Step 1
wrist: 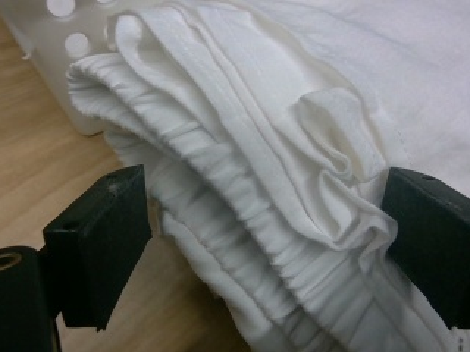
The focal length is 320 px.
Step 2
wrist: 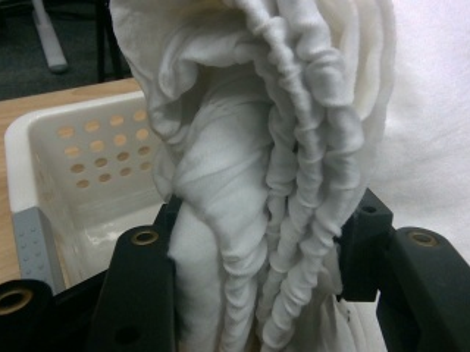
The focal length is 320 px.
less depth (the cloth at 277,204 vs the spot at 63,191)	the cloth at 277,204
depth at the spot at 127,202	24.2 cm
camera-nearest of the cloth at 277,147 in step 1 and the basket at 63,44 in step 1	the cloth
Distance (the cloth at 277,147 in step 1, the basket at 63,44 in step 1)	9.0 cm
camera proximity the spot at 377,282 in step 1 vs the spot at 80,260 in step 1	the spot at 80,260 in step 1
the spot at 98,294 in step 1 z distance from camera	6.8 cm
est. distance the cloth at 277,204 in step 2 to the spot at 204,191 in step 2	1.7 cm
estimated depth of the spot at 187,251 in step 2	7.2 cm
